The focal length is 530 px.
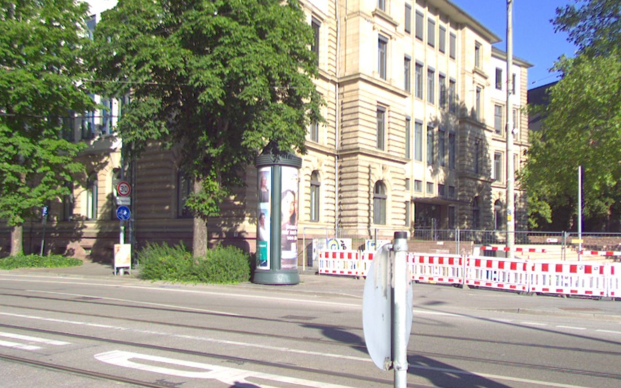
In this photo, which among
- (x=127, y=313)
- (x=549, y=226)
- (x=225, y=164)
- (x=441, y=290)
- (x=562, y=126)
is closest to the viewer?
(x=127, y=313)

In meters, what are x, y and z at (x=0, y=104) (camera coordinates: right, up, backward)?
(-13.79, 3.84, -23.90)

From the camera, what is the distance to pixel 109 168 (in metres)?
31.1

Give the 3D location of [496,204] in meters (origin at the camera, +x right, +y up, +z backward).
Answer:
(18.26, -0.99, -52.53)

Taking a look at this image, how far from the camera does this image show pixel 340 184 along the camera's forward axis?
110 ft

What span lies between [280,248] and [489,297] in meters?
6.85

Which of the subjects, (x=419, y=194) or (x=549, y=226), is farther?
(x=549, y=226)

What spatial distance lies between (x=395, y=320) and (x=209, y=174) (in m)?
10.7

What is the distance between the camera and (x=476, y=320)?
10.7 meters

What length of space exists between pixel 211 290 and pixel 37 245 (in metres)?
21.3

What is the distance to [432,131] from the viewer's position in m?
41.6

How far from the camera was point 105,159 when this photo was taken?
1233 inches

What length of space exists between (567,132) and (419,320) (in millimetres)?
22133

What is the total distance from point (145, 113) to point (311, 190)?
16.7 m

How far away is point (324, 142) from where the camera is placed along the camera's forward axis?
109ft

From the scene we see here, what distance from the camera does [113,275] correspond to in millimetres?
22945

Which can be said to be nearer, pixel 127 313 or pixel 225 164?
pixel 127 313

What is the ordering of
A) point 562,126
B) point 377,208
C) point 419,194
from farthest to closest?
point 419,194
point 377,208
point 562,126

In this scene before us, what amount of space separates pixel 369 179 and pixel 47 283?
19939mm

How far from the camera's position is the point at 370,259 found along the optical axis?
68.4 feet

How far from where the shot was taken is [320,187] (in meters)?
32.8

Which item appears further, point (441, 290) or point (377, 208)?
point (377, 208)

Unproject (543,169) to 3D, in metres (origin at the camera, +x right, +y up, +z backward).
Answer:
(12.47, 1.25, -28.84)
